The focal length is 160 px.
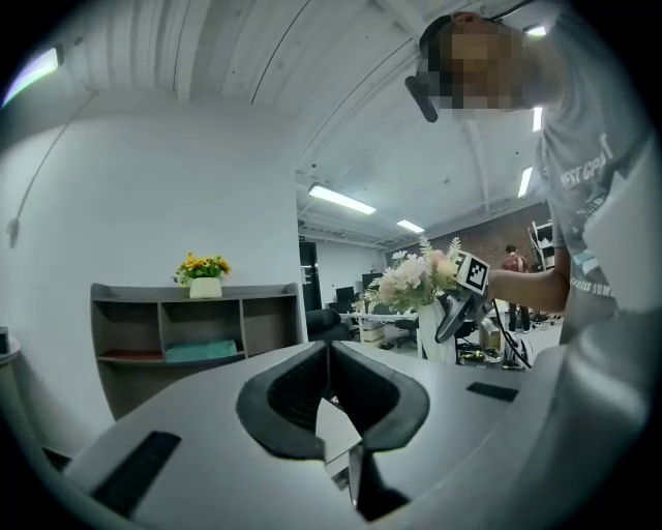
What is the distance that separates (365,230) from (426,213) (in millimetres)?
1598

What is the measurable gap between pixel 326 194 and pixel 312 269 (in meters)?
2.222

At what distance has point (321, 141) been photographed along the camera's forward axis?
142.0 cm

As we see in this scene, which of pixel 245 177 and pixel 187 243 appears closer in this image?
pixel 187 243

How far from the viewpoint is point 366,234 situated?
4.146 m

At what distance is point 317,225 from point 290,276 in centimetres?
277.8

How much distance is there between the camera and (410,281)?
243 millimetres

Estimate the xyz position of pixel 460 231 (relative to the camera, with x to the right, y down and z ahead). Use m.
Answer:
(3.696, -0.956, 3.607)

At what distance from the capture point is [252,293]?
66.5 cm

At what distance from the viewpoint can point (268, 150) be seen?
887mm

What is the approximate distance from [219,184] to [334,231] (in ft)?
10.797

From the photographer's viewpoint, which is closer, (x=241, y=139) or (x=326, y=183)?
(x=241, y=139)

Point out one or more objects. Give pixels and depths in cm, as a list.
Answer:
- flowers (414, 276): 24.5 cm

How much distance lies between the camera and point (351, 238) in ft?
14.051

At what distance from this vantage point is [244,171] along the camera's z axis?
2.498 feet

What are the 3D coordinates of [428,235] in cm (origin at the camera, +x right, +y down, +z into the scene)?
(302.4, -90.9, 427.5)

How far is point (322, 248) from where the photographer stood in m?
3.968

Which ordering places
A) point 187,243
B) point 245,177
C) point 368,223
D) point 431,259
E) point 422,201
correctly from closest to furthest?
point 431,259 < point 187,243 < point 245,177 < point 422,201 < point 368,223
